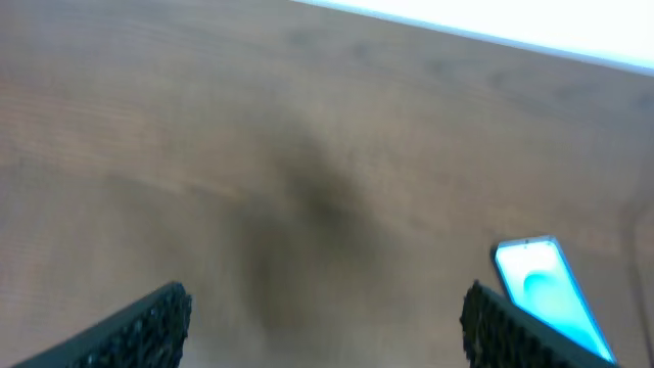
<question>whether pixel 596,44 is farther from the viewer than pixel 184,84</question>
<answer>yes</answer>
<question>Next: pixel 27,287 or the white wall at 491,21, which is closer to the camera?</question>
<answer>pixel 27,287</answer>
<question>What's the depth of pixel 457,47 in this frame? Roughly is fine.</question>
<answer>roughly 50 centimeters</answer>
<question>Is pixel 45,265 or is pixel 317,110 the farther one from the camera?</question>
<answer>pixel 317,110</answer>
<question>How far back from the lens is pixel 27,131? Roughly is fine.</question>
<answer>roughly 33 centimeters</answer>
